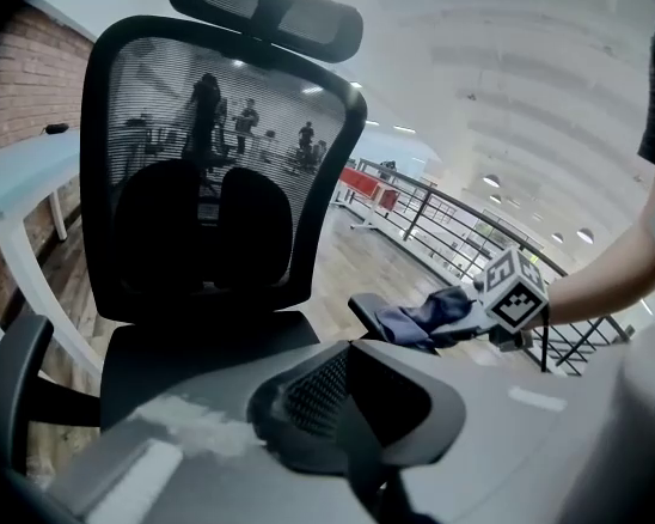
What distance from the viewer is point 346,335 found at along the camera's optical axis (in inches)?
41.75

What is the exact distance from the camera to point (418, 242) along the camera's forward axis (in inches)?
103.70

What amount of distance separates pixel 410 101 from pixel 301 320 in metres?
4.042

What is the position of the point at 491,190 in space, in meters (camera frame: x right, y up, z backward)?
(4.347, 1.866, -3.494)

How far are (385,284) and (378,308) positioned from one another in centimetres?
143.7

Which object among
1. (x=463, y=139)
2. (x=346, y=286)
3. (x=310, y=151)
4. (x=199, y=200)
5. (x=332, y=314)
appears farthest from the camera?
(x=463, y=139)

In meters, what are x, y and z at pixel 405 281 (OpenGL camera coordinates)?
(0.838, -0.221, -1.842)

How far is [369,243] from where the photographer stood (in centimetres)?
237.5

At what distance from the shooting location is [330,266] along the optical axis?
1.643 meters

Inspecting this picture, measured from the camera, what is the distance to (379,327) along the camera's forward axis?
0.957ft

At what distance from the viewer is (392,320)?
11.83 inches

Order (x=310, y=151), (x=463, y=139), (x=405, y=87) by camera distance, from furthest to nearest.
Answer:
(x=463, y=139) → (x=405, y=87) → (x=310, y=151)

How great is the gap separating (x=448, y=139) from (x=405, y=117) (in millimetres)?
1655

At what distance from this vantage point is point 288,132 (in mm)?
280

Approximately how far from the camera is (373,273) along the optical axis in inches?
69.87

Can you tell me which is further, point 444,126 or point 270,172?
point 444,126

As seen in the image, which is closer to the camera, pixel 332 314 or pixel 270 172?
pixel 270 172

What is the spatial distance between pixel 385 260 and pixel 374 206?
87.6cm

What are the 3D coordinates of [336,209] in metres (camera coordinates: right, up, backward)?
(0.154, 0.931, -3.161)

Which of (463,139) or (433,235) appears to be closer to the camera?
(433,235)

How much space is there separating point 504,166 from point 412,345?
5.554m

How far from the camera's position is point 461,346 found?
127.8cm

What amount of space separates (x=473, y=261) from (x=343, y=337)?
226.1cm
